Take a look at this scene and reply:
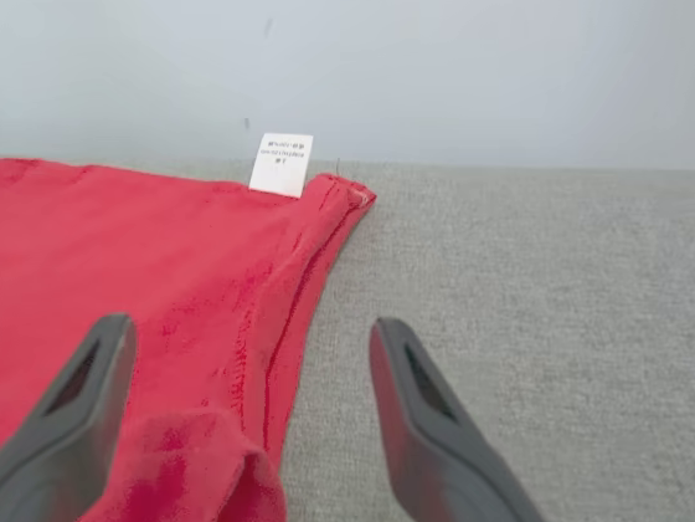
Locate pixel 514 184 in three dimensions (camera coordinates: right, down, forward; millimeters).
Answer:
(82, -38, 323)

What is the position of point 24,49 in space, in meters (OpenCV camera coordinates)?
(-0.311, -0.205, 0.553)

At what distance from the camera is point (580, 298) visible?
9.25 inches

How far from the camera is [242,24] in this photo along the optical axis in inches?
20.90

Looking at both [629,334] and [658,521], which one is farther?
[629,334]

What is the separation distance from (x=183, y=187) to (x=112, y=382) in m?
0.213

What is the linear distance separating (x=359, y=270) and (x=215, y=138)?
401mm

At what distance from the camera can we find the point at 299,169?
285 mm

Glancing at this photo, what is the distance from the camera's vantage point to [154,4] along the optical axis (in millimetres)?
524

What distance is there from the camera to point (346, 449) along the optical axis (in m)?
0.173

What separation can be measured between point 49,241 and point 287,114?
1.188 ft

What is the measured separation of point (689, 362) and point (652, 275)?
49 millimetres

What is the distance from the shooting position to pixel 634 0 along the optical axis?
0.503 m

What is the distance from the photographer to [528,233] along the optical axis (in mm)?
274

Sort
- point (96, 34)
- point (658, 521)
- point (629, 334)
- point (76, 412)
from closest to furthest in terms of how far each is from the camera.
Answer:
point (76, 412), point (658, 521), point (629, 334), point (96, 34)

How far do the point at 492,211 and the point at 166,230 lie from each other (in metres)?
0.148

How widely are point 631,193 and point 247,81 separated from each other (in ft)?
1.184

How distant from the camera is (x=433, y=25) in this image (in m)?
0.523

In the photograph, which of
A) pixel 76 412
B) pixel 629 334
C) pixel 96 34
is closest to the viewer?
pixel 76 412

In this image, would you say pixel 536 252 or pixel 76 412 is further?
pixel 536 252

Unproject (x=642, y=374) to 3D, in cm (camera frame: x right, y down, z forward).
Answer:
(9.3, 3.6, 20.4)

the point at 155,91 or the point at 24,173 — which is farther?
the point at 155,91

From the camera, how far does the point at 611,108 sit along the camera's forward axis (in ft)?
1.827
